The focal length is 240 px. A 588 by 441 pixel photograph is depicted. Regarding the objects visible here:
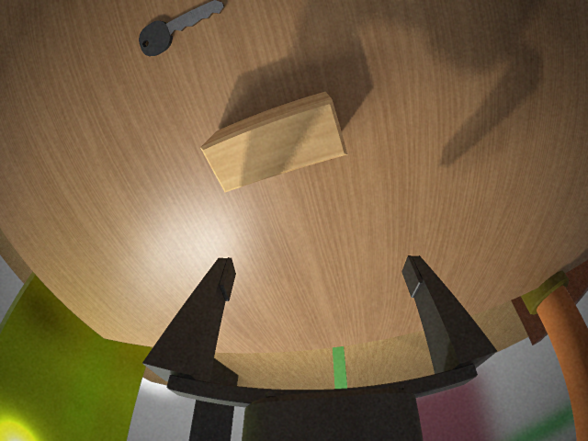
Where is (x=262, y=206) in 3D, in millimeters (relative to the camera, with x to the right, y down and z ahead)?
(-20, -9, 148)

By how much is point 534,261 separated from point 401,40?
0.948ft

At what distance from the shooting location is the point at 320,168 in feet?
0.43

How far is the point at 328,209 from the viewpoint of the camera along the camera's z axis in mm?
149

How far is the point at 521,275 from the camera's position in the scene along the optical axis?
19.9 cm

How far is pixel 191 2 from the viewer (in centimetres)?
7.5

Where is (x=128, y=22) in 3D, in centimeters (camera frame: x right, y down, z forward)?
(-8.8, -10.5, 7.6)

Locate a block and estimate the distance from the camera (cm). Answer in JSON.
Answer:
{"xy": [276, 141], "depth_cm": 9.5}

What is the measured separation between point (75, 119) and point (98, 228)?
97 millimetres

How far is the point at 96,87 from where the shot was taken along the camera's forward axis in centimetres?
9.6

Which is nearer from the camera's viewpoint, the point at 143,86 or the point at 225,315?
the point at 143,86

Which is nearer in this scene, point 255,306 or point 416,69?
point 416,69

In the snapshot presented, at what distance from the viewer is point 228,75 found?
0.331 feet

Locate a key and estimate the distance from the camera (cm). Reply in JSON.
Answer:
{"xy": [165, 30], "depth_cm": 8.1}

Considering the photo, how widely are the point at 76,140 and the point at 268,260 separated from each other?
0.562ft

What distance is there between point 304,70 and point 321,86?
11mm

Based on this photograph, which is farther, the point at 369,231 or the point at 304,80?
the point at 369,231

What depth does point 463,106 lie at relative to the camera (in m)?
0.10

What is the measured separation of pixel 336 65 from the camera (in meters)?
0.10
